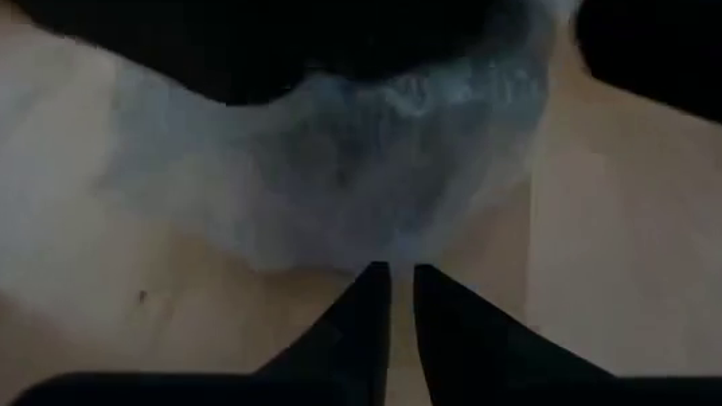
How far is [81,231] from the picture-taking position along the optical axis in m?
0.184

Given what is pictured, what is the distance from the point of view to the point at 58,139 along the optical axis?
215 mm

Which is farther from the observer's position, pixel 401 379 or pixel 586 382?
pixel 401 379

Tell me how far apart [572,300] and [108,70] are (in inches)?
10.46

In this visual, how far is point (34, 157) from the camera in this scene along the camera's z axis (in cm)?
20.7

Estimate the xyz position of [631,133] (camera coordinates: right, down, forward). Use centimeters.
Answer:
(13.9, -3.6, 22.4)

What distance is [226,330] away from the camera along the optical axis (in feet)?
0.528

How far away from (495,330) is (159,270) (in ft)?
0.483

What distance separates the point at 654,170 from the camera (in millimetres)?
210

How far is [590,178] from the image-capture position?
0.206 meters

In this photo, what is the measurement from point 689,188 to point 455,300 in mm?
184

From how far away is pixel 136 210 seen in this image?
19.1 centimetres

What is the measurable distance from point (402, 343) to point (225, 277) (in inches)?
2.92

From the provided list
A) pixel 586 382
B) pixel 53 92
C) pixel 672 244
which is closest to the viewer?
pixel 586 382

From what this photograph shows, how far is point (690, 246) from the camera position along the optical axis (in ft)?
0.609

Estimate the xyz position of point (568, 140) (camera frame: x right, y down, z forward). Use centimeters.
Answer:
(10.5, -3.2, 22.1)

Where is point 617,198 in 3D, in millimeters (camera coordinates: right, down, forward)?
(118, -2, 200)

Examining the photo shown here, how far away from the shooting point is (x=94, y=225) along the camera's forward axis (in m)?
0.186

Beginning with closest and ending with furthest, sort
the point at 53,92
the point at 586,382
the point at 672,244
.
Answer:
the point at 586,382, the point at 672,244, the point at 53,92

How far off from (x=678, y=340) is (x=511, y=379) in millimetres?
149

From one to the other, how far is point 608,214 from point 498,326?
152 mm

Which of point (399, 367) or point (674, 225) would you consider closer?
point (399, 367)
